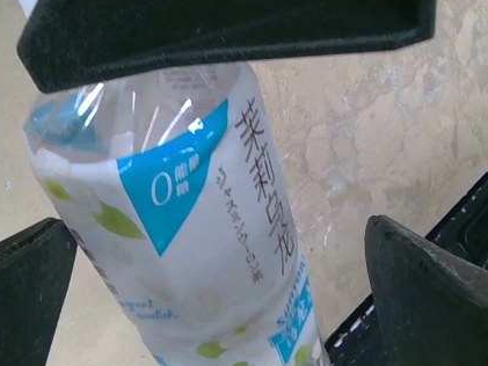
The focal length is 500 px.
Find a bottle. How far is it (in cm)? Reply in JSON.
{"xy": [152, 149], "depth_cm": 10.4}
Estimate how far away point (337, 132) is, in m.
0.400
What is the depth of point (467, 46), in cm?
44.3
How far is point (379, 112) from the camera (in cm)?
41.2
